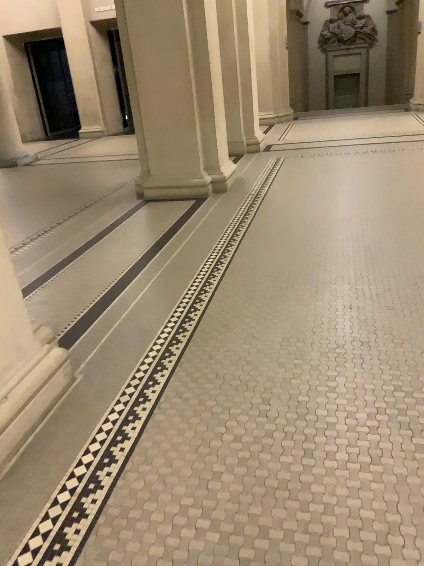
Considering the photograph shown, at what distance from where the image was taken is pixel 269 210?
466 cm

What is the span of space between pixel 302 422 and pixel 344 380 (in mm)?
340

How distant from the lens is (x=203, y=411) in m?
2.04

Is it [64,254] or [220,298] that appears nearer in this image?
[220,298]

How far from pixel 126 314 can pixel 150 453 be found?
48.7 inches

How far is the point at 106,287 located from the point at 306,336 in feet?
5.06

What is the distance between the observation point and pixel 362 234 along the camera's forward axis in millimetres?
3789

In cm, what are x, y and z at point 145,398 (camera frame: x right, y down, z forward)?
(-30, 56, 216)

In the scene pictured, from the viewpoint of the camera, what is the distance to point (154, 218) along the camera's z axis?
16.0 feet

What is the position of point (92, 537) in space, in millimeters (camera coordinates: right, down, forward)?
(-384, 845, 1526)

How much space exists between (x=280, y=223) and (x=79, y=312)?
80.6 inches

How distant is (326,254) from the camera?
349 centimetres

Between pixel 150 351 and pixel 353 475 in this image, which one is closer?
pixel 353 475

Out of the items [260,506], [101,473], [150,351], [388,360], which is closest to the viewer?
[260,506]

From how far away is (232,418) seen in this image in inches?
78.0

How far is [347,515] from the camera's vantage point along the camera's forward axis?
1.51 metres

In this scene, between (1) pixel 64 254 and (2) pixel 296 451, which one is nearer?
(2) pixel 296 451

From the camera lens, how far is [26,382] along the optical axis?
2.04m

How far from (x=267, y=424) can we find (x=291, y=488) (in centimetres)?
33

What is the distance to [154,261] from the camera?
377 cm

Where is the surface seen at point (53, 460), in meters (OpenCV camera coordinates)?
(-0.63, 0.72, 1.86)

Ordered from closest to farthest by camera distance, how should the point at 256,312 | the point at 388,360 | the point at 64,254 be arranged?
1. the point at 388,360
2. the point at 256,312
3. the point at 64,254

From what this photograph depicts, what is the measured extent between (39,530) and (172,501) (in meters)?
0.45
